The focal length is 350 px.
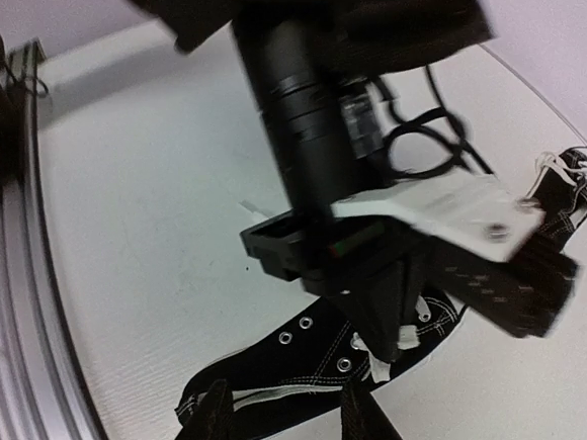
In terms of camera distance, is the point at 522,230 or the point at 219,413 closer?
the point at 219,413

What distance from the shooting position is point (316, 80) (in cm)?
13.9

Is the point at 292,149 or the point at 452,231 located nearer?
the point at 452,231

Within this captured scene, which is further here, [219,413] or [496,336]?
[496,336]

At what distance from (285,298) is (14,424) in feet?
0.818

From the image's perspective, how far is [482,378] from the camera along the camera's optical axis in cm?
24.0

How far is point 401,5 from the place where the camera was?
10.3 centimetres

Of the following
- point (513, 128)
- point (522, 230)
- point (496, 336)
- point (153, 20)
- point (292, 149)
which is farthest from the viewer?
point (153, 20)

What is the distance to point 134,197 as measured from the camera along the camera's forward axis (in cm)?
30.5

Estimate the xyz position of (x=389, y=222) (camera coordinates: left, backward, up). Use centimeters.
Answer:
(-4.2, -15.0, -0.1)

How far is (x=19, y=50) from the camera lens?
40.0cm

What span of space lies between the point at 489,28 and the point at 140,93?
1.275ft

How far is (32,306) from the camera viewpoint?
0.232m

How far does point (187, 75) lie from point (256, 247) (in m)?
0.325

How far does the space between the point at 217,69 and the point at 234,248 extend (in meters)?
0.251

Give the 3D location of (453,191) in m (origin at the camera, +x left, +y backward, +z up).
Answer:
(-0.060, -0.120, 0.010)

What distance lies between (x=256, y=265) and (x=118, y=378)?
14.4 centimetres

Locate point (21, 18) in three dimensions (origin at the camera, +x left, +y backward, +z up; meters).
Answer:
(0.418, -0.360, 0.310)

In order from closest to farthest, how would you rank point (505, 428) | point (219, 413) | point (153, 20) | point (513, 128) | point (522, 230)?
1. point (219, 413)
2. point (522, 230)
3. point (505, 428)
4. point (513, 128)
5. point (153, 20)

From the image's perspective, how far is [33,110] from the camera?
0.357m

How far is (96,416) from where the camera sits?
0.206 m

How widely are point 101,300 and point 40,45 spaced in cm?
46.5

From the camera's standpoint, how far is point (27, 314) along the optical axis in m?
0.228
